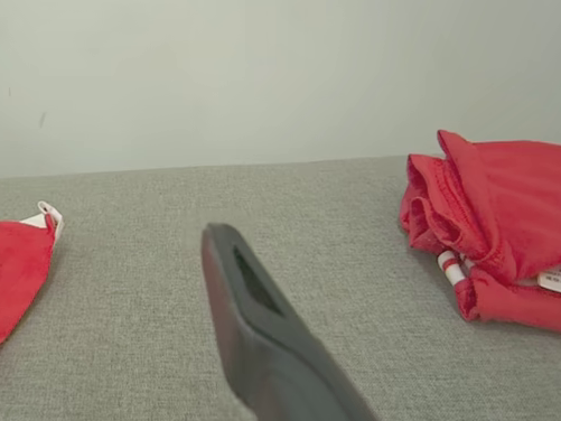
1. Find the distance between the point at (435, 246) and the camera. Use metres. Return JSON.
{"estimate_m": 0.337}
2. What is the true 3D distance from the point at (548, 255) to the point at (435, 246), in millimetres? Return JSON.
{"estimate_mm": 51}
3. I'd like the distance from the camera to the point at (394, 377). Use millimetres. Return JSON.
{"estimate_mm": 264}
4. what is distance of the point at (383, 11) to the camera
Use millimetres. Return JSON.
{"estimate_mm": 591}
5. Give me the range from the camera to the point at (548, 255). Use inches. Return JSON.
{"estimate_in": 12.1}
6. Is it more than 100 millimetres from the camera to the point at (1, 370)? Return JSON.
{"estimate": true}
